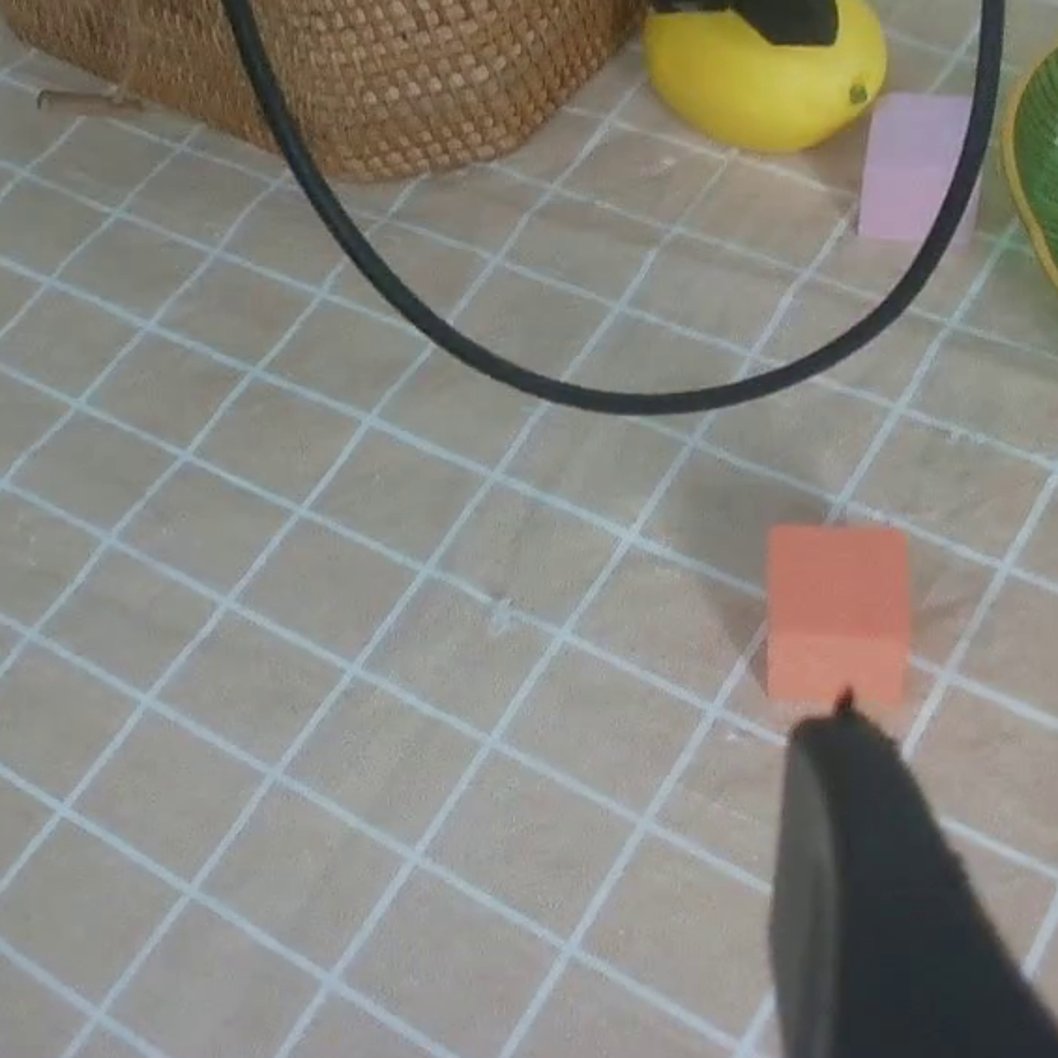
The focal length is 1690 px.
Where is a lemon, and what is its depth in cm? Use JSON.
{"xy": [764, 94], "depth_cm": 56.1}
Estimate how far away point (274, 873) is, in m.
0.464
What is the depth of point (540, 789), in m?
0.465
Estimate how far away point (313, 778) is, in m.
0.479
